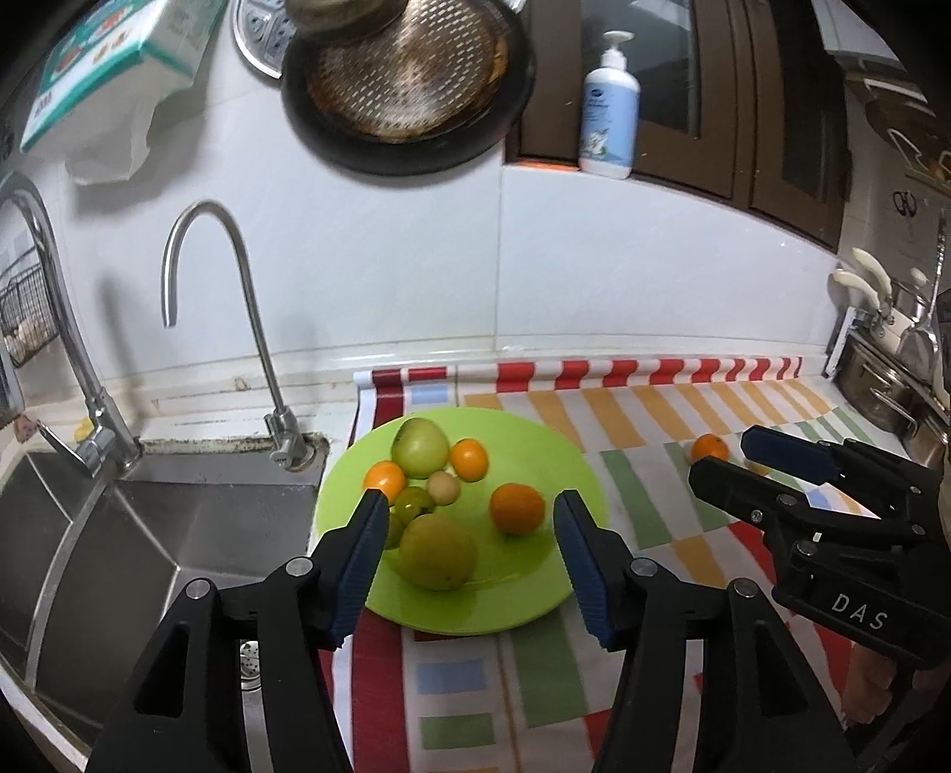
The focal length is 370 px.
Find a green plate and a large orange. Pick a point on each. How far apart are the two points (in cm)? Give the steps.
Green plate: at (520, 581), depth ≈ 22.1 cm
Large orange: at (516, 508), depth ≈ 24.1 cm
Gap in the image plane ≈ 4.6 cm
Depth gap = 24.1 − 22.1 = 2.0 cm
Total distance = √(gap in the image plane² + depth gap²) = √(4.6² + 2.0²) = 5.0 cm
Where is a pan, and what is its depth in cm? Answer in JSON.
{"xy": [424, 95], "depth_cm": 21.4}
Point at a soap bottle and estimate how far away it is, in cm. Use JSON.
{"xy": [609, 106], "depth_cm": 26.4}
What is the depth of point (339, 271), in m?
0.337
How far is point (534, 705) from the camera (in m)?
0.155
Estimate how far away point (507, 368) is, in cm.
39.6
